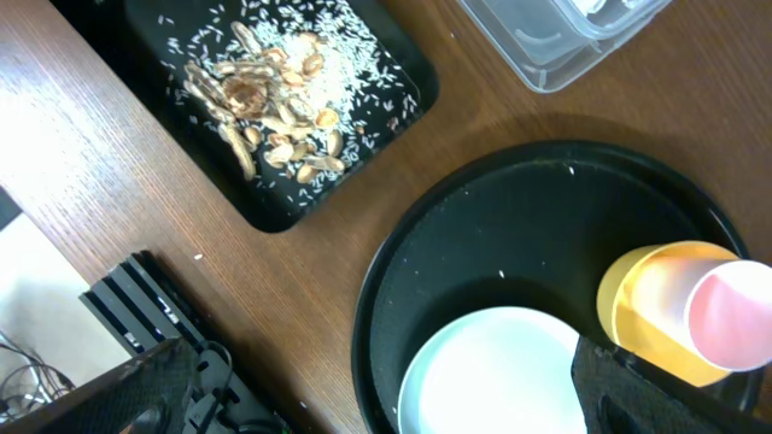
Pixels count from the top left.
In this wrist-cam shot, is the shallow black tray at column 261, row 198 on the left or the right side of the fingers? Left.
In this wrist-cam shot, is the food scraps at column 272, row 103 on the left or the right side of the fingers? Left.
In gripper-forward terms, how far away is the shallow black tray at column 261, row 198 from the tips? Give it in mm. Roughly is fine. About 245 mm.
fingertips to the food scraps at column 272, row 103, forward component along the approach axis only? Give it in mm. Roughly is fine. About 271 mm.
To have my jaws aim straight at the food scraps at column 272, row 103, which way in my camera view: up or down? Up.
